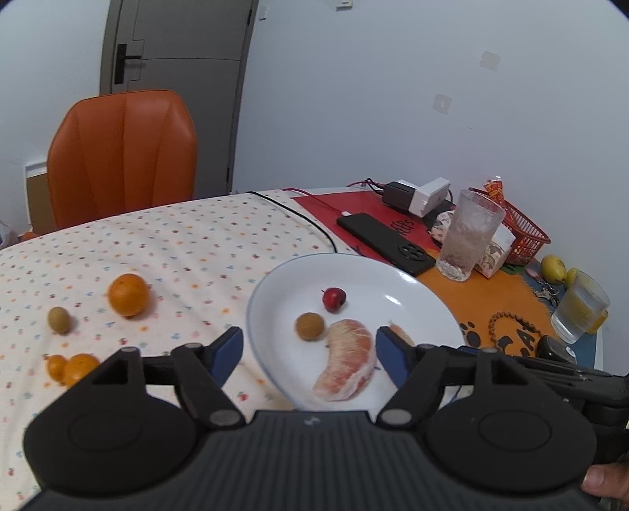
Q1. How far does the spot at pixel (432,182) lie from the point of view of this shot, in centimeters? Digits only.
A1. 59

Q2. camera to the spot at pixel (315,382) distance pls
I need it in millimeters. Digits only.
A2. 234

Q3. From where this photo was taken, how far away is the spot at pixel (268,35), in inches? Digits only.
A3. 50

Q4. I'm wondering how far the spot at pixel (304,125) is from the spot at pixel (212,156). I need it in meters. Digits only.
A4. 0.85

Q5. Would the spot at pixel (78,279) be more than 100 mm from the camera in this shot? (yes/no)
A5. Yes

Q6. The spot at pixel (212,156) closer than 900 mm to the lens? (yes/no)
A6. No

